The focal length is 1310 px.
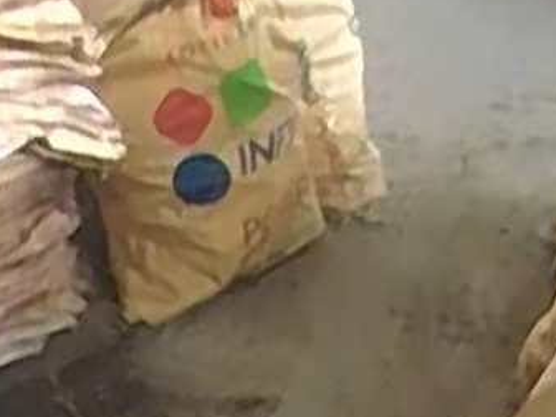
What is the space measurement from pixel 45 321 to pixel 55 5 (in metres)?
0.390

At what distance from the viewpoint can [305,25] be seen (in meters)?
2.005

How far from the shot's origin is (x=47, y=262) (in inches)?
63.57

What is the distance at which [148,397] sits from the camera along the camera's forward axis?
171.1 cm

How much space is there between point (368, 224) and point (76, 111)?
74.1 cm

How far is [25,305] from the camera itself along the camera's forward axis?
1571 mm

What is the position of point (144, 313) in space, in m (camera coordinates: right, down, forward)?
(-0.193, 0.152, 1.895)

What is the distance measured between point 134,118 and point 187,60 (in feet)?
0.361

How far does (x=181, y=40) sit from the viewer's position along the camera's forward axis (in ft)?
5.735

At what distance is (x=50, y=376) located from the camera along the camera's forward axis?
1.705 m

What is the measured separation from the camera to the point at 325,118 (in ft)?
6.676

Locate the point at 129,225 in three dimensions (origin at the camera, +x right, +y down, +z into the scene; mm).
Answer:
(-209, 25, 1848)

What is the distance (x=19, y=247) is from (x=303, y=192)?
544 mm

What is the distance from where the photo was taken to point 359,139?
208.8 cm

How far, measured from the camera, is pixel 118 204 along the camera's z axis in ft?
6.073

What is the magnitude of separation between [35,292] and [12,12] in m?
0.359

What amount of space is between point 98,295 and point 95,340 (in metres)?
0.106

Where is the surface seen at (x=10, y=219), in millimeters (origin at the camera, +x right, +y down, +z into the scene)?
(-302, 12, 1468)
